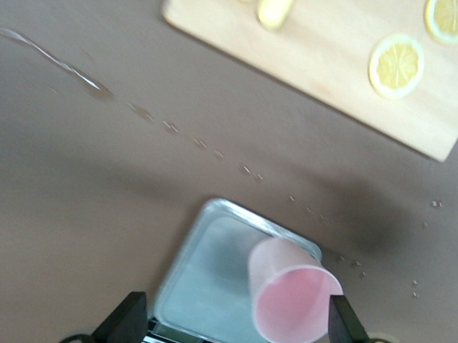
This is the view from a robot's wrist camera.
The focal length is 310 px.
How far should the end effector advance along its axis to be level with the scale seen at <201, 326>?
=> 6.5 in
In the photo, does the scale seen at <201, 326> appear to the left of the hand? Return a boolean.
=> true
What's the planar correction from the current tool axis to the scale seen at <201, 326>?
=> 2.0 in to the left / 3.8 in down
